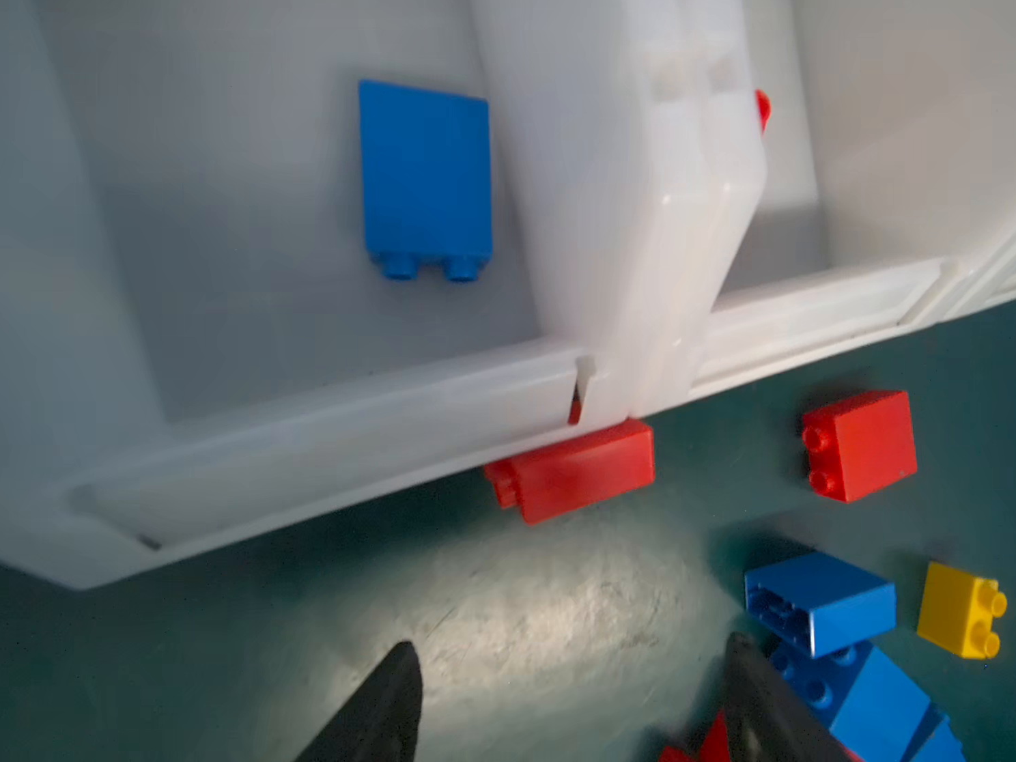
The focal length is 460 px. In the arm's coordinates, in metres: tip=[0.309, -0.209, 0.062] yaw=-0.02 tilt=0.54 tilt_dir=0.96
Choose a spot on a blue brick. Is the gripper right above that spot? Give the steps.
Blue brick: at (424, 132)
Spot straight below the gripper: (511, 549)
Error right in the image ≈ -0.025 m
Error up in the image ≈ 0.110 m
Image right, in the arm's axes = (cos(yaw), sin(yaw)) = (cos(-0.02), sin(-0.02)) = (1.000, -0.020)
Image up, in the arm's axes = (-sin(yaw), cos(yaw)) = (0.020, 1.000)
Move = error right * image right + error up * image up = -0.025 * (1.000, -0.020) + 0.110 * (0.020, 1.000) = (-0.023, 0.111) m
Goal = tip + move = (0.309, -0.209) + (-0.023, 0.111) = (0.286, -0.098) m
Distance to move = sqrt((-0.023)^2 + 0.111^2) = 0.113 m
Lined up (within 0.02 m)? 0.113 >= 0.02, so no
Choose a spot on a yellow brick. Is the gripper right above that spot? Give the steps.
Yellow brick: at (966, 601)
Spot straight below the gripper: (511, 549)
Error right in the image ≈ 0.194 m
Error up in the image ≈ -0.039 m
Image right, in the arm's axes = (cos(yaw), sin(yaw)) = (cos(-0.02), sin(-0.02)) = (1.000, -0.020)
Image up, in the arm's axes = (-sin(yaw), cos(yaw)) = (0.020, 1.000)
Move = error right * image right + error up * image up = 0.194 * (1.000, -0.020) + (-0.039) * (0.020, 1.000) = (0.193, -0.043) m
Goal = tip + move = (0.309, -0.209) + (0.193, -0.043) = (0.502, -0.252) m
Distance to move = sqrt(0.193^2 + (-0.043)^2) = 0.198 m
Lined up (within 0.02 m)? 0.198 >= 0.02, so no
